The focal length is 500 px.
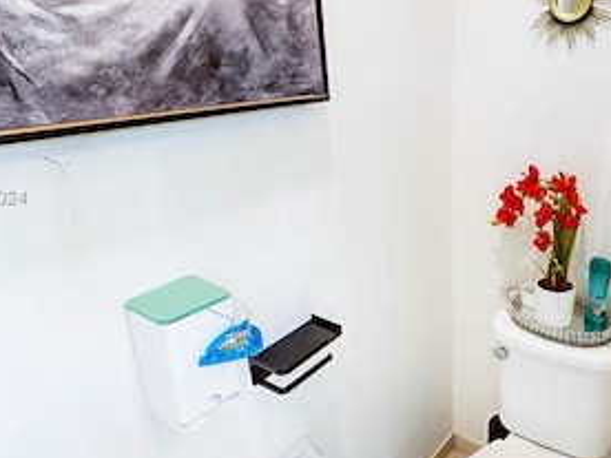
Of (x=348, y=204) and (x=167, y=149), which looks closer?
(x=167, y=149)

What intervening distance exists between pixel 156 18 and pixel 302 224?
0.48 m

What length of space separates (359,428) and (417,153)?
76cm

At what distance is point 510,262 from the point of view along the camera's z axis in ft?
4.54

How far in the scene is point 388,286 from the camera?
1.34 metres

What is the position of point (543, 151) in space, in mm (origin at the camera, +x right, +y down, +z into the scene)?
(636, -207, 1202)

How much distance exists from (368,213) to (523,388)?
66 cm

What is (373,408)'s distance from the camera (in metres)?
1.42

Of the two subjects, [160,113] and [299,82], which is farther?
[299,82]

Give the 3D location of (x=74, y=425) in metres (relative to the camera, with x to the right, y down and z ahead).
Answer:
(-0.31, 0.29, 0.90)

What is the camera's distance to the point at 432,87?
1281 millimetres

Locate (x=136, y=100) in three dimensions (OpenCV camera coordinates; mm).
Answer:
(-218, -185, 793)

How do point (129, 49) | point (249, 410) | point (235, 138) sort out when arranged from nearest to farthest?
point (129, 49), point (235, 138), point (249, 410)

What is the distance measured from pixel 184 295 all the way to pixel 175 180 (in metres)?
0.19

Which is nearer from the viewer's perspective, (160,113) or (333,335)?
(160,113)

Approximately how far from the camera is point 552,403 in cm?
123

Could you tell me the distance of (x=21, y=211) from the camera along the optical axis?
780mm

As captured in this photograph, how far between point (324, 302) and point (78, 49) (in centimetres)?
69

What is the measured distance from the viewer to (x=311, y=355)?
1.06m

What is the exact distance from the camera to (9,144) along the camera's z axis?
2.42 ft

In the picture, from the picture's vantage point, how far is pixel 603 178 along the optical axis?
111 cm

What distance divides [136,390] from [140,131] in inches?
16.6

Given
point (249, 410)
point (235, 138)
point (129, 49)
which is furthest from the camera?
point (249, 410)
